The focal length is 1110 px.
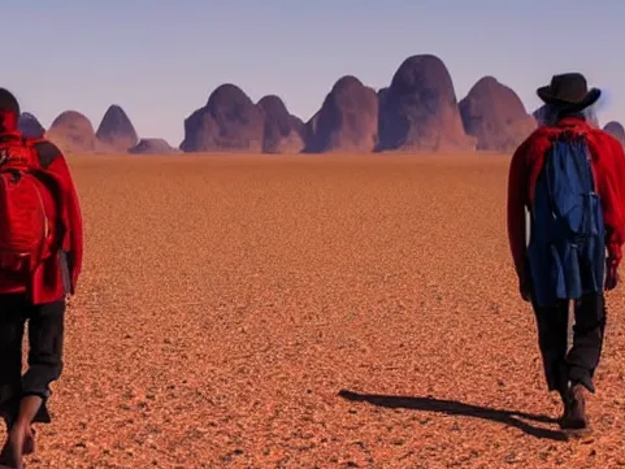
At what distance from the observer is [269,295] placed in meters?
11.8

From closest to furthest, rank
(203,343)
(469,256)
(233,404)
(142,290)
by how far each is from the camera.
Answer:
(233,404) → (203,343) → (142,290) → (469,256)

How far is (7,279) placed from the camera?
16.2 ft

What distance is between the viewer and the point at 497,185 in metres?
38.5

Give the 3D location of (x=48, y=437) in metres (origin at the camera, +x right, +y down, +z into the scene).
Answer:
(-1.44, 1.11, 5.98)

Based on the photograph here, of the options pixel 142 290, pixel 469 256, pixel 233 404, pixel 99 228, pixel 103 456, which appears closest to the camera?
pixel 103 456

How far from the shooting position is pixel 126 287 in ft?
40.6

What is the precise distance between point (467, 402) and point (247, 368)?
5.60 ft

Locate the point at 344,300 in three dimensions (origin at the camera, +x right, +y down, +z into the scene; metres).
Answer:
(0.33, 0.68, 11.39)

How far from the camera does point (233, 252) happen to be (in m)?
16.3

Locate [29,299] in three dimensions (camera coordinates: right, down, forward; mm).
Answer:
(-1285, 295, 4961)

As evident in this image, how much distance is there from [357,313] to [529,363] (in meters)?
2.62

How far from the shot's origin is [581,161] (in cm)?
567

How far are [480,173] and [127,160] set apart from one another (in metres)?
34.7

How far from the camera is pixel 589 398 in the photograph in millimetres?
7036

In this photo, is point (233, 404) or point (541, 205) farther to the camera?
point (233, 404)

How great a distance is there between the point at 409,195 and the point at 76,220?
26675 mm

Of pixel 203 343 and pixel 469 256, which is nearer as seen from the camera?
pixel 203 343

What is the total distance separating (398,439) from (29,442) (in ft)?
6.44

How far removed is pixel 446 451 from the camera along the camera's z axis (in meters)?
5.81

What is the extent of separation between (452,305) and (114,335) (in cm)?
355

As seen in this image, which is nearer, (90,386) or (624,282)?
(90,386)

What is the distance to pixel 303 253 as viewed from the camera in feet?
53.1
